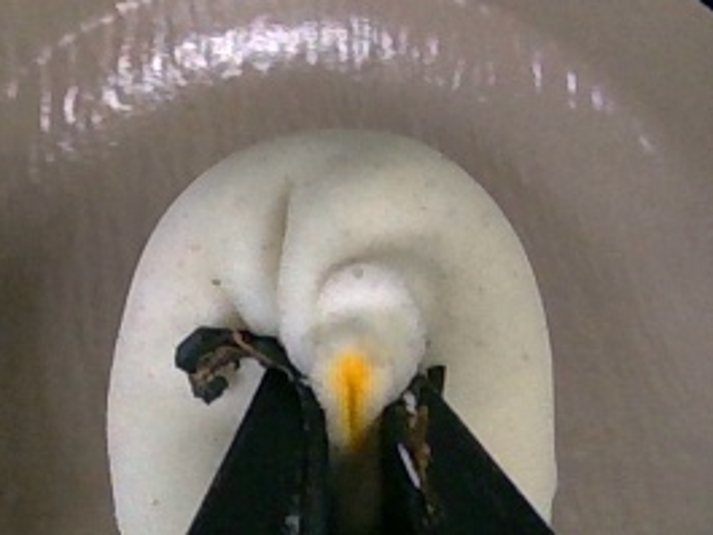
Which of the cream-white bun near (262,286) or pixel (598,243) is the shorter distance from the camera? cream-white bun near (262,286)
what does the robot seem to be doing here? it seems to be gripping or about to grip a soft-looking pale object.
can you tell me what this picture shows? a close-up of dark gripper jaws around part of a creamy, bun-like object with a yellow-orange mark, against a brownish-grey surface with shiny highlights.
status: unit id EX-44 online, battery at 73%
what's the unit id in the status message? EX-44
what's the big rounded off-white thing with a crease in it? looks like a bun
